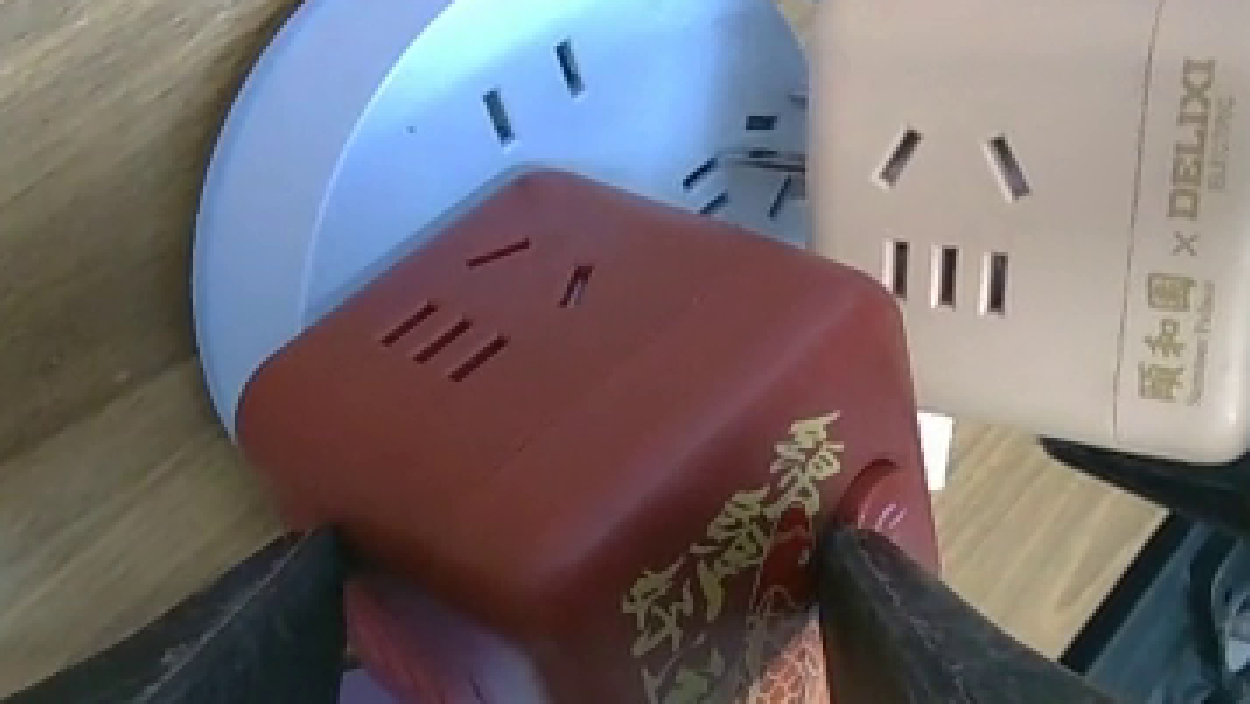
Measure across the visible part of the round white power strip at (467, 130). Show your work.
True size ≈ 8.8 cm
Edges: (198, 221), (785, 23)
Apparent size = √((785 - 198)² + (221 - 23)²) = 619 px
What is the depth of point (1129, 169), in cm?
15.1
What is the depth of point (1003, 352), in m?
0.17
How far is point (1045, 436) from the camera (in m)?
0.17
